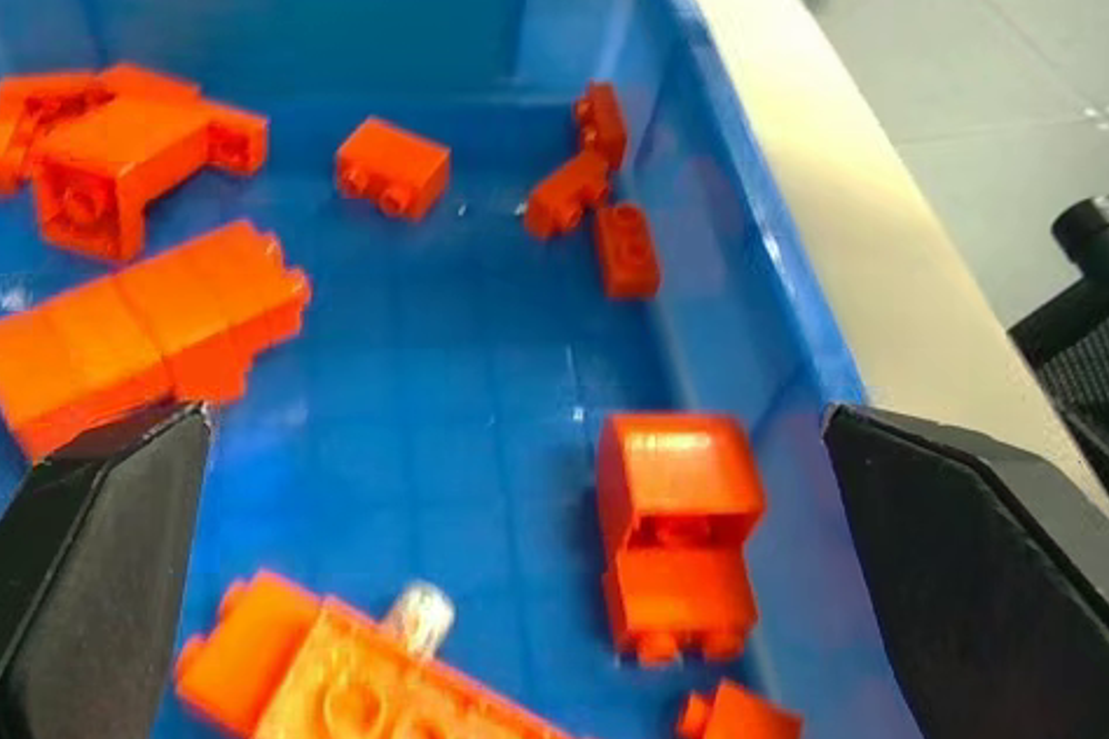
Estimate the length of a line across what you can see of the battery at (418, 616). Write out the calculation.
Actual size ≈ 1.2 cm
Opposite edges: (397, 602), (445, 634)
Size in pixels = √((445 − 397)² + (634 − 602)²) = 58 px
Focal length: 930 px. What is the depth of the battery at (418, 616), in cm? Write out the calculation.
Depth = focal length × actual size ÷ size in pixels = 930 × 1.2 ÷ 58 = 19.2 cm
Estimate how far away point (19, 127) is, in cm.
27.8
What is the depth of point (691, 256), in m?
0.244
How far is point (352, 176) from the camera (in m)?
0.276
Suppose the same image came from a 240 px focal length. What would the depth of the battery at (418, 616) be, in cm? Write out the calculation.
Depth = focal length × actual size ÷ size in pixels = 240 × 1.2 ÷ 58 = 5.0 cm
